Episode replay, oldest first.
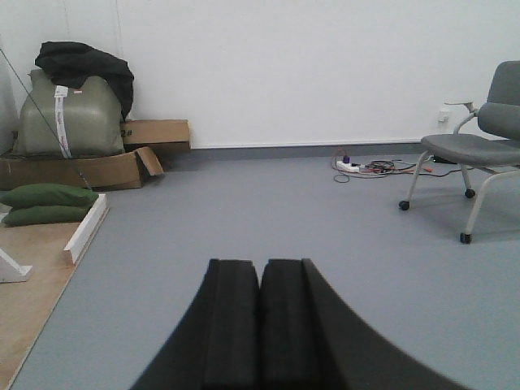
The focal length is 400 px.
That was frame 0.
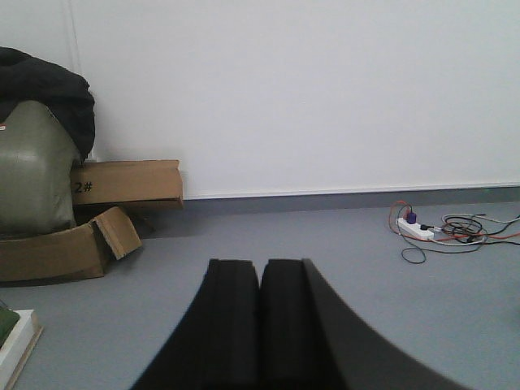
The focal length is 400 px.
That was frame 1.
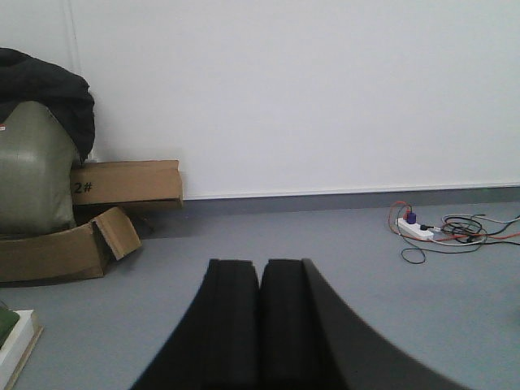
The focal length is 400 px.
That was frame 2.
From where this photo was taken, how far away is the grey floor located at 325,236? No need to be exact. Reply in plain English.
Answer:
The depth of the grey floor located at 325,236 is 7ft.
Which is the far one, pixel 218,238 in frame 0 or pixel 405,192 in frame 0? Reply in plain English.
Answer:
Of pixel 218,238 in frame 0 and pixel 405,192 in frame 0, the one farther from the camera is pixel 405,192 in frame 0.
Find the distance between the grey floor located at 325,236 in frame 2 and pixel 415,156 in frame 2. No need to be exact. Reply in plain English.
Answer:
The 3D distance between the grey floor located at 325,236 in frame 2 and pixel 415,156 in frame 2 comes to 2ft.
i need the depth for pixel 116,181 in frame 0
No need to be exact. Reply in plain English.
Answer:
The distance between the camera and pixel 116,181 in frame 0 comes out to 8ft.
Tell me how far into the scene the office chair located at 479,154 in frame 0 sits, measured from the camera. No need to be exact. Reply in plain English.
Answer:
Along the camera's viewing axis, the office chair located at 479,154 in frame 0 is 6ft out.
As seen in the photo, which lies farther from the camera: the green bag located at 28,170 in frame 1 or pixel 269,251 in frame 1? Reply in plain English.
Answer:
Of the green bag located at 28,170 in frame 1 and pixel 269,251 in frame 1, the more remote from the camera is pixel 269,251 in frame 1.
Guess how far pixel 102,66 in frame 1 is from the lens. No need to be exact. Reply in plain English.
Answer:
Pixel 102,66 in frame 1 sits 6ft from the camera.
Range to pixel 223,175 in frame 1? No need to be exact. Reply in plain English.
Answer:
The distance from the camera to pixel 223,175 in frame 1 is 7ft.
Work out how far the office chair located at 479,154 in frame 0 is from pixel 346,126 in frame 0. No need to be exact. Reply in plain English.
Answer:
Going straight from the office chair located at 479,154 in frame 0 to pixel 346,126 in frame 0 covers 5ft.
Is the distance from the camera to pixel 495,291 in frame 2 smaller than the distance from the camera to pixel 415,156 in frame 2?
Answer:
yes
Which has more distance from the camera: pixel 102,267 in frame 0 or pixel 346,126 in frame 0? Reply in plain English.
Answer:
Of pixel 346,126 in frame 0 and pixel 102,267 in frame 0, the more distant from the viewpoint is pixel 346,126 in frame 0.
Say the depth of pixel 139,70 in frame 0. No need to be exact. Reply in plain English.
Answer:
In camera coordinates, pixel 139,70 in frame 0 has a depth of 10ft.
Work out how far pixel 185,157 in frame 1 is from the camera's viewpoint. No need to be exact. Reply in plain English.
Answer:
Looking through the camera, pixel 185,157 in frame 1 is about 7ft away.
